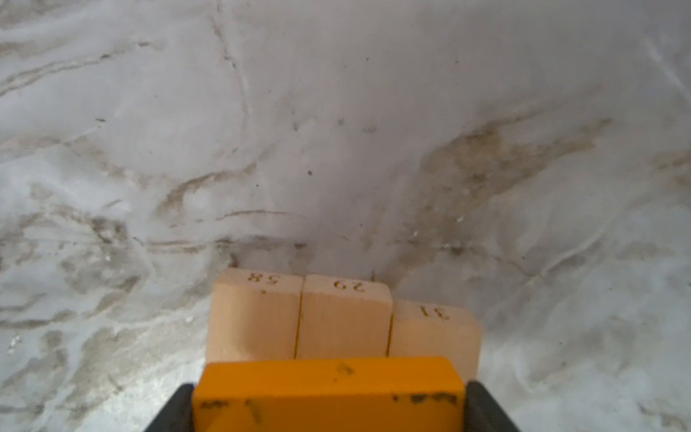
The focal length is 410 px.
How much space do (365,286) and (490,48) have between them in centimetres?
7.4

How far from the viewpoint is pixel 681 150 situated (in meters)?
0.12

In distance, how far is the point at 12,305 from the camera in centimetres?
12.9

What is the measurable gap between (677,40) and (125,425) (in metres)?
0.20

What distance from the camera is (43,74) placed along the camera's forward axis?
118 mm

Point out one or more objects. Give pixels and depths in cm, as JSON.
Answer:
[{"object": "tan blocks", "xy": [343, 320], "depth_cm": 11.6}]

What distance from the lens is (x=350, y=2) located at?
0.12 meters

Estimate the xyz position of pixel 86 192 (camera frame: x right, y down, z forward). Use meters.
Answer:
(-0.079, -0.007, 0.124)

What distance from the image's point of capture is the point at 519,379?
135mm

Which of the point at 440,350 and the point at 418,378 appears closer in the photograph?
the point at 418,378

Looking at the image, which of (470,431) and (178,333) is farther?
(178,333)

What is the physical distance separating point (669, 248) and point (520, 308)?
0.154 ft

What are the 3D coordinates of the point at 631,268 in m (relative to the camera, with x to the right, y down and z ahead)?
(0.085, 0.014, 0.130)

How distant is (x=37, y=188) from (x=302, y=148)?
0.08 metres

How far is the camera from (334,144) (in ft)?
0.40

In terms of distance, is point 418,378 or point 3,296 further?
point 3,296

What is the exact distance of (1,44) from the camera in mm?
117

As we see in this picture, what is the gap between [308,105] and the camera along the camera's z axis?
4.76 inches
